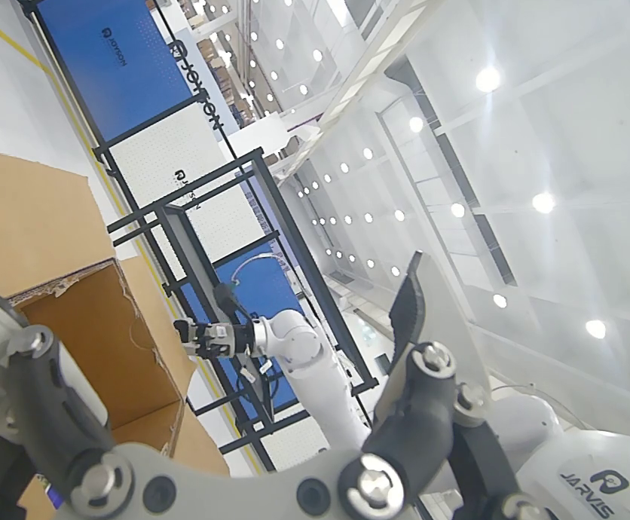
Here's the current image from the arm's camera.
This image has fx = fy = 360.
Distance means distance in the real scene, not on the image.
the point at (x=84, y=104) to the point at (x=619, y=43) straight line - 5.26 meters
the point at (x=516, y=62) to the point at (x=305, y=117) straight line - 2.94 meters
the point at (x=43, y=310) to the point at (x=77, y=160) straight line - 2.63 meters
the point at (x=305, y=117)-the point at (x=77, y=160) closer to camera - The point at (x=77, y=160)
